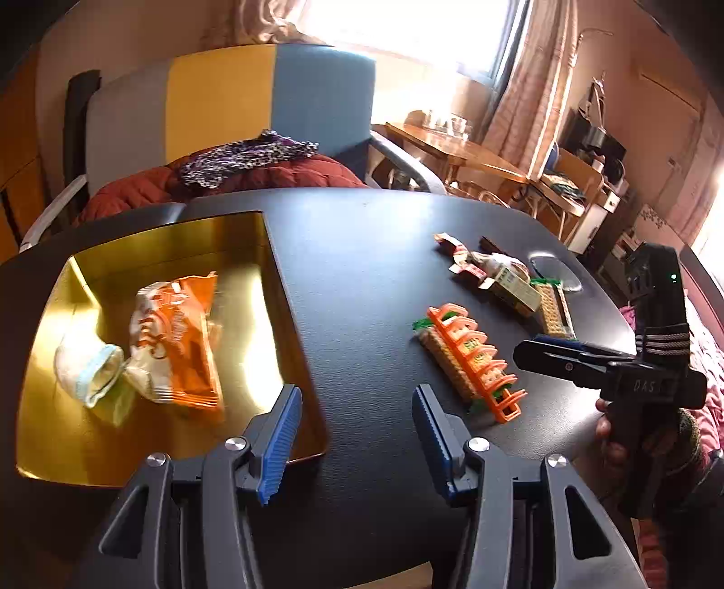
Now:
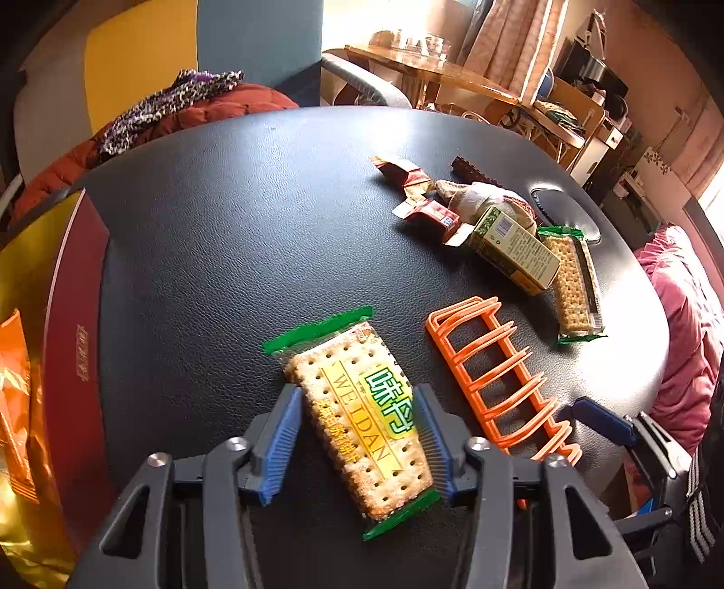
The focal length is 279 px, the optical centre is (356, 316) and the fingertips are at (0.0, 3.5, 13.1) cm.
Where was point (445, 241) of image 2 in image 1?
[479, 286]
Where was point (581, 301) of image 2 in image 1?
[556, 320]
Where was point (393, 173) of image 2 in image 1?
[447, 246]
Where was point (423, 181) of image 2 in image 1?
[464, 252]
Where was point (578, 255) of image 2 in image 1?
[555, 294]
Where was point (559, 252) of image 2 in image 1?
[543, 292]
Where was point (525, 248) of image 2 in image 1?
[522, 290]
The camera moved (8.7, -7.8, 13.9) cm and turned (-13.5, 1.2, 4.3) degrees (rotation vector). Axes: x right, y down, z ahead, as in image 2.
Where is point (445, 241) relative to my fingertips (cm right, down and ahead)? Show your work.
Match in image 1: (479, 286)
Lens distortion: small
With the camera's turn undone = (479, 286) rotated by (13.5, -1.2, -4.3) degrees = (474, 207)
Shift in y = 207 − 241 = -34 px
Pixels from centre = 207 − 316 = -109 px
Depth = (focal length × move down − pixels from centre × move ahead) ÷ shift = (279 × (-7.8) − (-109) × 13.9) ÷ (-34) = (-2176.2 − (-1515.1)) ÷ (-34) = -661.1 ÷ (-34) = 19.4 cm
Right of the camera ≈ 6.6 cm
Down from the camera ≈ -5.6 cm
Offset = (right, down, depth) − fingertips = (6.6, -5.6, 19.4) − (0.0, 3.5, 13.1) = (6.6, -9.1, 6.3) cm
Is that point where the fingertips would close? no
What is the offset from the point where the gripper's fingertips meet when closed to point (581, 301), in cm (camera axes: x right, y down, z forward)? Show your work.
Match in image 1: (556, 320)
Lens distortion: noticeable, but triangulation still works here
With the camera's turn undone = (556, 320) rotated by (13.5, -1.2, -4.3) degrees = (551, 238)
Shift in y = 238 − 301 = -63 px
Pixels from centre = 238 − 316 = -78 px
Depth = (focal length × move down − pixels from centre × move ahead) ÷ shift = (279 × (-7.8) − (-78) × 13.9) ÷ (-63) = (-2176.2 − (-1084.2)) ÷ (-63) = -1092 ÷ (-63) = 17.3 cm
Right of the camera ≈ 18.5 cm
Down from the camera ≈ -1.2 cm
Offset = (right, down, depth) − fingertips = (18.5, -1.2, 17.3) − (0.0, 3.5, 13.1) = (18.5, -4.7, 4.2) cm
Is that point where the fingertips would close? no
